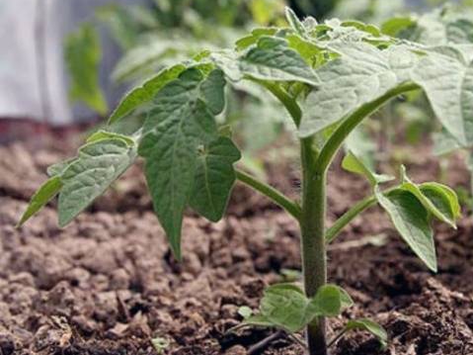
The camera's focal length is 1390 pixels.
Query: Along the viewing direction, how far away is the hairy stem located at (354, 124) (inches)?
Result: 23.0 in
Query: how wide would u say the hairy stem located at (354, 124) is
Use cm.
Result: 0.5 cm
